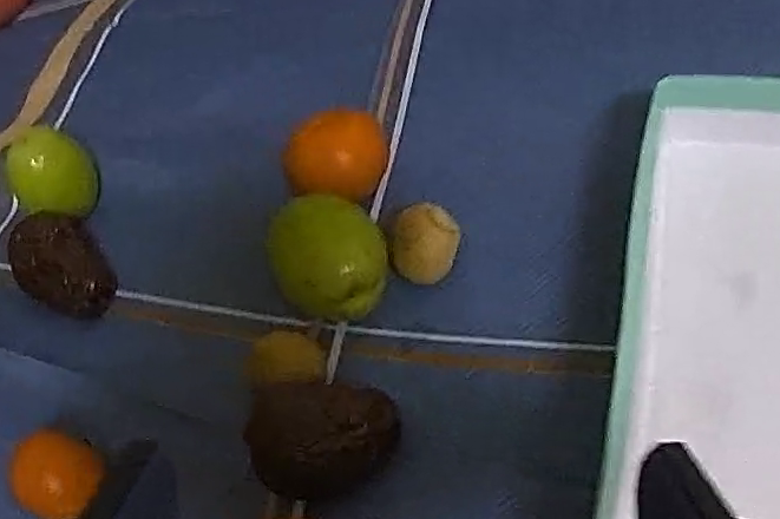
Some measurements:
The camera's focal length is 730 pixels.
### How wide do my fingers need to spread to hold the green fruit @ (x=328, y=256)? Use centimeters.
About 3.8 cm.

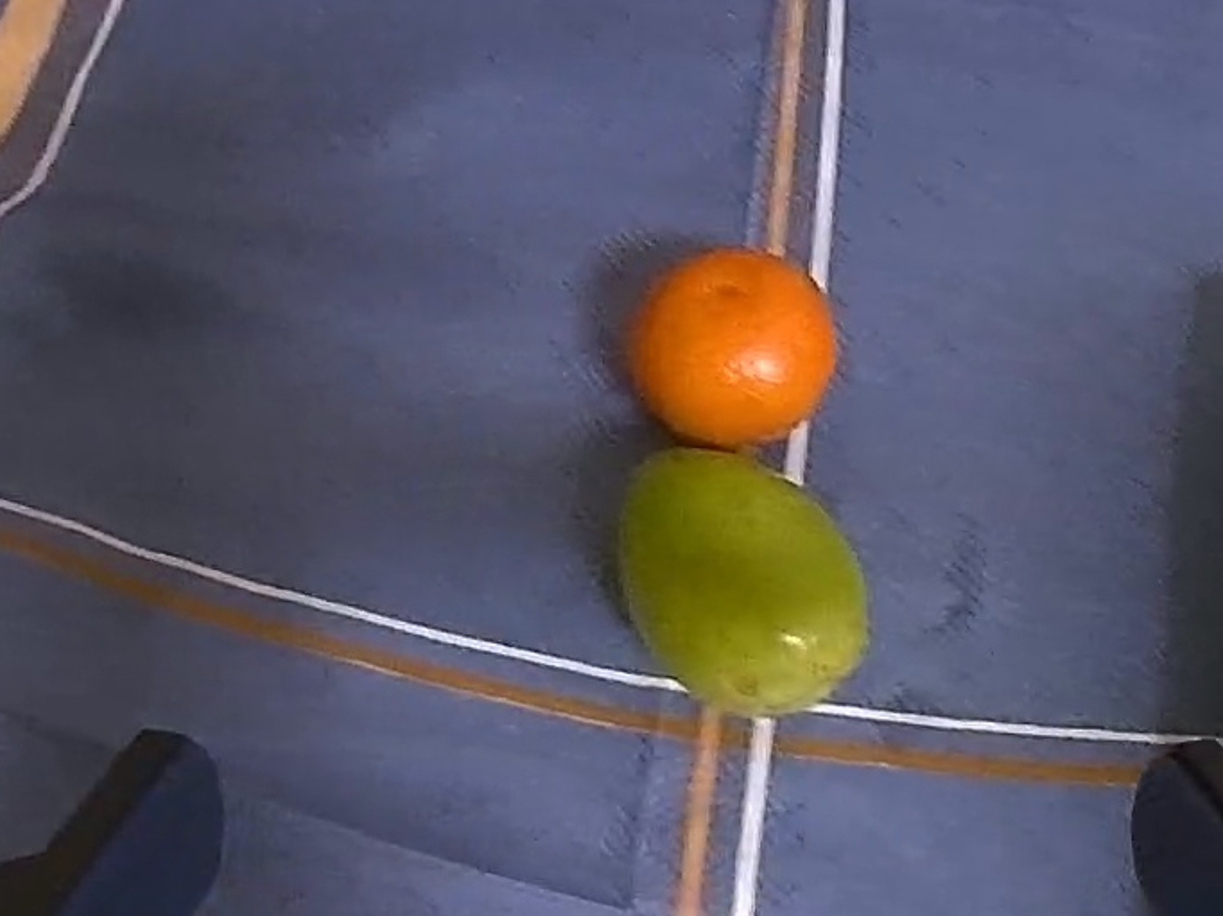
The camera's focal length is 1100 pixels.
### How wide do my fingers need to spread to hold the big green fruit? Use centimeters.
About 4.9 cm.

